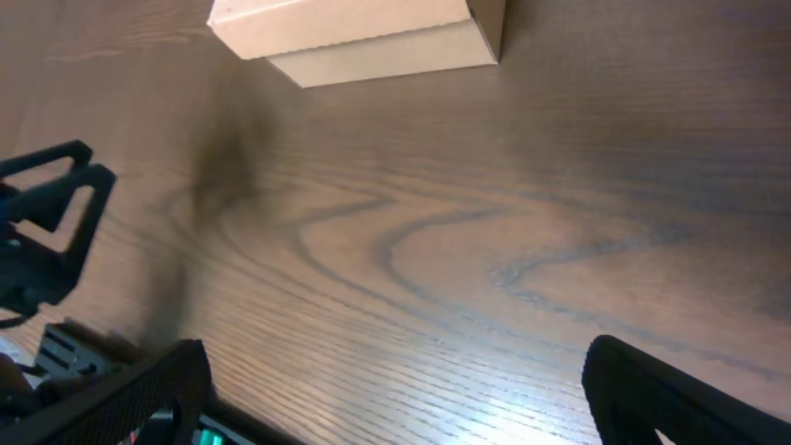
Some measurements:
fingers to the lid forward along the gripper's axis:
24.2 centimetres
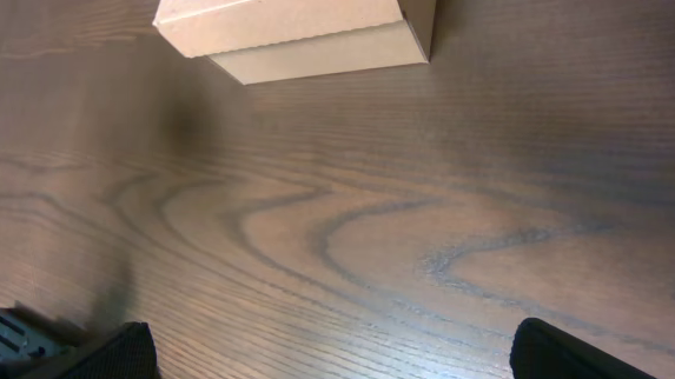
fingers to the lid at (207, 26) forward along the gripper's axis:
24.5 centimetres
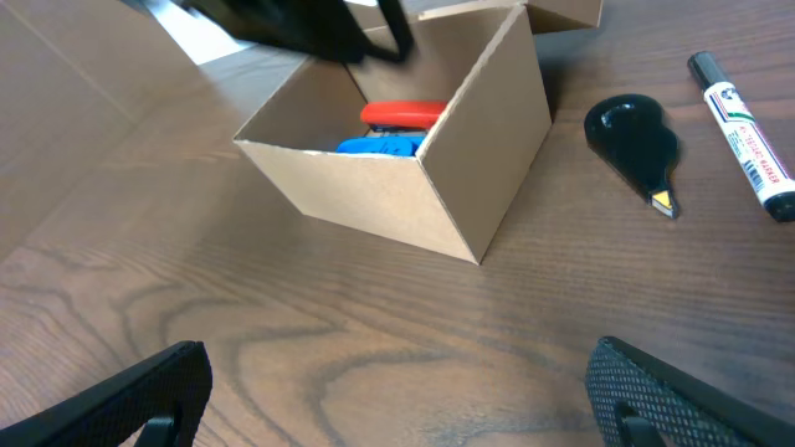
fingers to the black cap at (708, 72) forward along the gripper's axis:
20.5 centimetres
